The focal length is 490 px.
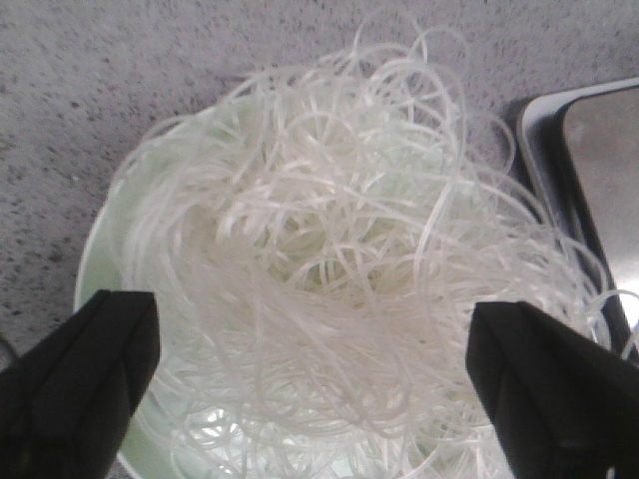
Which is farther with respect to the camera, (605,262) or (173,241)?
(605,262)

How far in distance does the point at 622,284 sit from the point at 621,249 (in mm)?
17

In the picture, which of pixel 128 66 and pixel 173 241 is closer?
pixel 173 241

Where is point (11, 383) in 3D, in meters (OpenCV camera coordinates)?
(-0.048, 0.025, 0.077)

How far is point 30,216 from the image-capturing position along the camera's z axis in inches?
7.52

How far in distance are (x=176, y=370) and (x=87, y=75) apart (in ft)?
0.415

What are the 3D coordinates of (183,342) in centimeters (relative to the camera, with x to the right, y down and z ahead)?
(-4.9, 4.4, 17.5)

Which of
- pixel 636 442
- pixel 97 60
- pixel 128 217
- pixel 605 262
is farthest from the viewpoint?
pixel 605 262

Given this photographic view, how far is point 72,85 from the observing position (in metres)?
0.204

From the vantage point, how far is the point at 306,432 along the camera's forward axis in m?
0.163

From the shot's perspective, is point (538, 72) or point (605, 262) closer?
point (605, 262)

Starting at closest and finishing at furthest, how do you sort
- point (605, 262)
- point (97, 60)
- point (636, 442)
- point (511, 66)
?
1. point (636, 442)
2. point (97, 60)
3. point (605, 262)
4. point (511, 66)

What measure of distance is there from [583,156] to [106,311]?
226 mm

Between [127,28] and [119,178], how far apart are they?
0.073 metres

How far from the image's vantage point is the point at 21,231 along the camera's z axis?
189mm

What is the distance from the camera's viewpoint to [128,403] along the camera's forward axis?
0.290ft

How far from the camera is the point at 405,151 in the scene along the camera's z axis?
23.3 cm

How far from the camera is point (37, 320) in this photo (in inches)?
7.30

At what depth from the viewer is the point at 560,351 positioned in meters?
0.086

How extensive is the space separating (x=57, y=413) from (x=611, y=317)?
0.833ft

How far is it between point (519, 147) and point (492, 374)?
0.658 feet

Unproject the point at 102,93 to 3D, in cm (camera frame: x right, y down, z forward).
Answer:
(-9.1, -5.3, 20.7)

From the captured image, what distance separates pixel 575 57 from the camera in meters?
0.293
